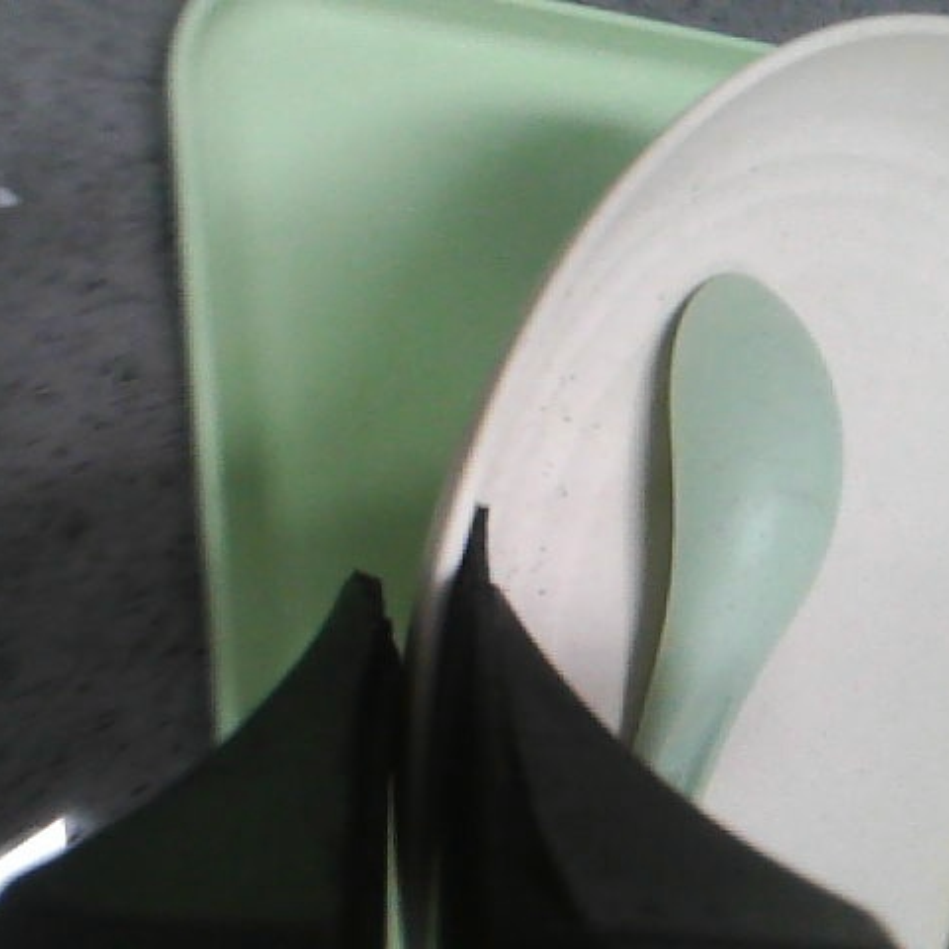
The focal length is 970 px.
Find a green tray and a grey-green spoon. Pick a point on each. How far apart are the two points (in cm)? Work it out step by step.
Green tray: pixel (394, 159), depth ~ 22.6 cm
Grey-green spoon: pixel (754, 416), depth ~ 18.1 cm
Difference across the image ~ 9.2 cm
Depth difference = 22.6 - 18.1 = 4.5 cm
Total distance = sqrt(difference across the image**2 + depth difference**2) = sqrt(9.2**2 + 4.5**2) = 10.2 cm
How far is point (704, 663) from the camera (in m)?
0.183
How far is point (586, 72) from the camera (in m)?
0.261
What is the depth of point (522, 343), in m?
0.119
